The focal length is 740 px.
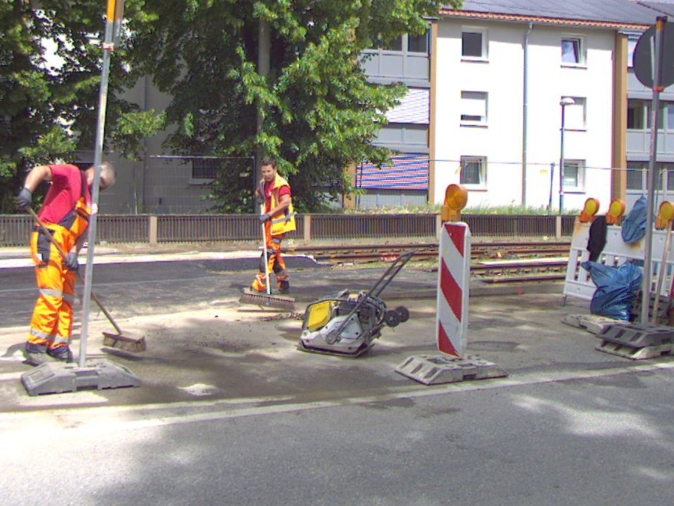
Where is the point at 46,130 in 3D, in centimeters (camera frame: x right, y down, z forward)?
(-638, -255, 1543)

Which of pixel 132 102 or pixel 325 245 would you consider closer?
pixel 325 245

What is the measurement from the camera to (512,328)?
25.8ft

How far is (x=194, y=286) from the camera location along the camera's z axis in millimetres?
9371

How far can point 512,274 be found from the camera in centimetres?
1244

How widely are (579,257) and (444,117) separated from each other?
75.2 feet

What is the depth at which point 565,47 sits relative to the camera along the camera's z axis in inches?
1427

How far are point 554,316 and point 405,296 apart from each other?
1.82 m

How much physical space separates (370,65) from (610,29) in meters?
11.4

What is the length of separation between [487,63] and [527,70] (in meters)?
1.91

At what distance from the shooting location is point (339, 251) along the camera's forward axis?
15.2 metres

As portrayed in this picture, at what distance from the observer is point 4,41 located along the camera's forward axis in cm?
1483

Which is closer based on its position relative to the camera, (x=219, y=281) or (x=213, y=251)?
(x=219, y=281)

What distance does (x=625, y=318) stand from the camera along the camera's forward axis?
7.56 metres

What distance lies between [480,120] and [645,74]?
2492 cm

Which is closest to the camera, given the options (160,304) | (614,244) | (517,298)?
(160,304)

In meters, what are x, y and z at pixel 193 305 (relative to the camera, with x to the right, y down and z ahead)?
(-1.62, 0.56, 8.21)

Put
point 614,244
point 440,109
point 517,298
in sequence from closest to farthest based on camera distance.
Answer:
point 614,244, point 517,298, point 440,109

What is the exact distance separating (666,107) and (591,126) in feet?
13.3

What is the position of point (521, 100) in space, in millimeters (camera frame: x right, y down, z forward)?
(7780, -6276, 32189)

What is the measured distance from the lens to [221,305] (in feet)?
27.1

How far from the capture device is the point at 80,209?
5.58 meters

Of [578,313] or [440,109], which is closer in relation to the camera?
[578,313]
